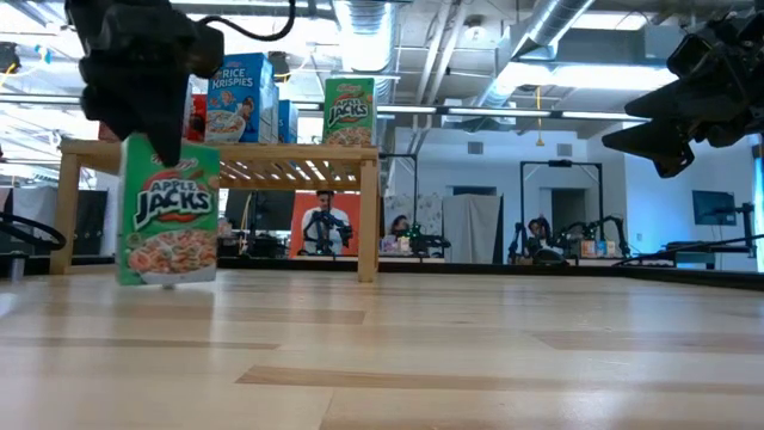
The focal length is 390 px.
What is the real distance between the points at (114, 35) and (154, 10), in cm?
3.1
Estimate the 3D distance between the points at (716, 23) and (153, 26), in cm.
46.6
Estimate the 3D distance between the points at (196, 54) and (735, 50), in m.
0.48
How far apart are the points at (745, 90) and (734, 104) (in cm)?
1.2
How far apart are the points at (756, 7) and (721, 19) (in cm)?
2.6
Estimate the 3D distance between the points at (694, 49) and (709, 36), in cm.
1.7
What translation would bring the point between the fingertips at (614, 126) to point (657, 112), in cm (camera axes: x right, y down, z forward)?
1.3, -0.2, -3.9
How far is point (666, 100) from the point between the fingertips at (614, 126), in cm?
4.7
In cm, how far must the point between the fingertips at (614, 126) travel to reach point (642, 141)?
5.0
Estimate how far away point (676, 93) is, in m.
0.32
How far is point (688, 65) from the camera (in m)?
0.39
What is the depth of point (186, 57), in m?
0.36
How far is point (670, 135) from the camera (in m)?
0.39
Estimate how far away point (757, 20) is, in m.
0.28
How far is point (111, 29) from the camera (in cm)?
25.1
